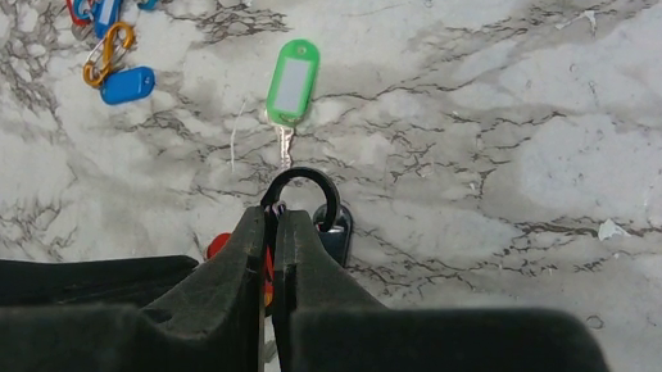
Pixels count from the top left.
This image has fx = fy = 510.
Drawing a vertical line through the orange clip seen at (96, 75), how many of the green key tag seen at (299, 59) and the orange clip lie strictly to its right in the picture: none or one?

one

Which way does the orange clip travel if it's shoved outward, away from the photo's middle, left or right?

left

